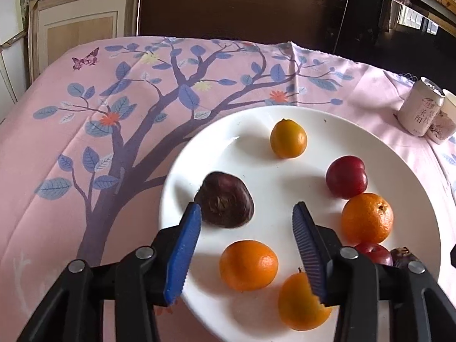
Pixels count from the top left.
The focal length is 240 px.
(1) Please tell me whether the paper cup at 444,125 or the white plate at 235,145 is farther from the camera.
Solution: Comparing the paper cup at 444,125 with the white plate at 235,145, the object at greater depth is the paper cup.
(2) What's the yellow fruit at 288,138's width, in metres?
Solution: Measured across, the yellow fruit at 288,138 comes to 0.037 metres.
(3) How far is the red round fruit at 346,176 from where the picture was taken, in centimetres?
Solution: From the viewpoint of this photo, the red round fruit at 346,176 is 19.5 centimetres away.
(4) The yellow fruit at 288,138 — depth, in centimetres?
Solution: The yellow fruit at 288,138 lies at roughly 22.2 centimetres from the camera.
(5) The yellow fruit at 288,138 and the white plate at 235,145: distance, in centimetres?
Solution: The vector from the yellow fruit at 288,138 to the white plate at 235,145 has a length of 5.2 centimetres.
